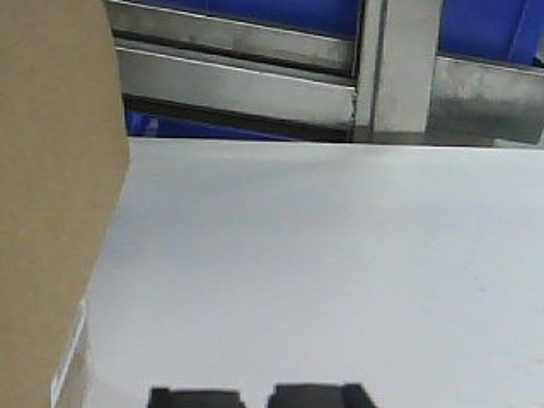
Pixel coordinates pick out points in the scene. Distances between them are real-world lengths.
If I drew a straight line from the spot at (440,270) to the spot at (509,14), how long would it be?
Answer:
About 33.7cm apart.
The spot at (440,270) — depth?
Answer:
Its depth is about 55.4cm.
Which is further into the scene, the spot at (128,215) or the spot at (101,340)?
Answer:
The spot at (128,215) sits farther back.
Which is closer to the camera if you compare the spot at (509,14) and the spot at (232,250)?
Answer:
The spot at (232,250) is nearer the lens.
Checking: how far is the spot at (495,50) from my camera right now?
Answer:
80.1cm.
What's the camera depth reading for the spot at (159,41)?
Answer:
Approximately 75.1cm.
